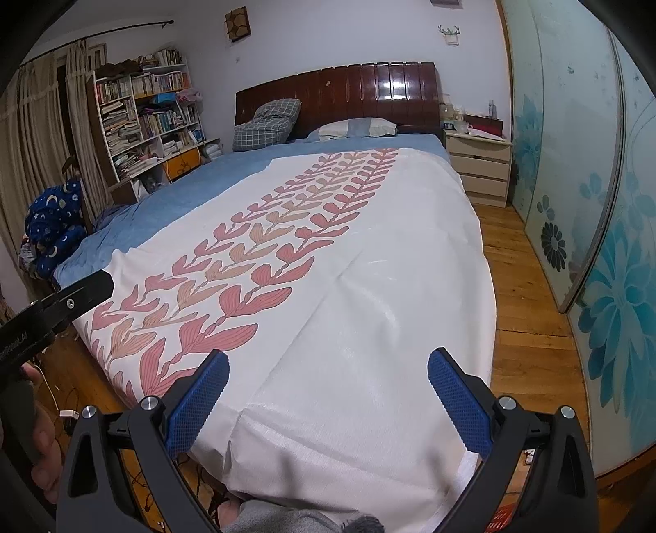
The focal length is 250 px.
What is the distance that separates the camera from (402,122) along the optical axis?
160.8 cm

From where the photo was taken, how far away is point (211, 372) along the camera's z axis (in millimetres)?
94

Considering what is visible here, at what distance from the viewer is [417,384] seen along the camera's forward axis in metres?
0.195

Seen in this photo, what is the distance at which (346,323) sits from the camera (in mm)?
256

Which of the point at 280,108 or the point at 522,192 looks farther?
the point at 280,108

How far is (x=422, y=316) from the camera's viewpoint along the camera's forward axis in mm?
256

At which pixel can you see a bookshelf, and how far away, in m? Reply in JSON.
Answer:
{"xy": [144, 119], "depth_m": 1.634}

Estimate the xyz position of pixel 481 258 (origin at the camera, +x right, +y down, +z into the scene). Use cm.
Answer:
(25.8, -3.8, 36.8)

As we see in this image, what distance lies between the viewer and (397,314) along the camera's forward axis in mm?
261

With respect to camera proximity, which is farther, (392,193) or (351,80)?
(351,80)

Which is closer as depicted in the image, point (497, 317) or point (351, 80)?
point (497, 317)

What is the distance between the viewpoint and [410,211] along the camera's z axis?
473 mm

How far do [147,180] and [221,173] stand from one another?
1.195 meters

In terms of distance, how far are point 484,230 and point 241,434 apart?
159.6cm

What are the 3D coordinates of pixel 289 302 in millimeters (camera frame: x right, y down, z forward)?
(-45, 26, 289)

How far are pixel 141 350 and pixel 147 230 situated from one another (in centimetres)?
74.9

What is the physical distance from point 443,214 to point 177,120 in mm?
3007

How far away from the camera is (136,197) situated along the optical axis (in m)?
1.635

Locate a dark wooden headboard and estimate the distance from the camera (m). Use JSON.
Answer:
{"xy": [369, 94], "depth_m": 1.600}
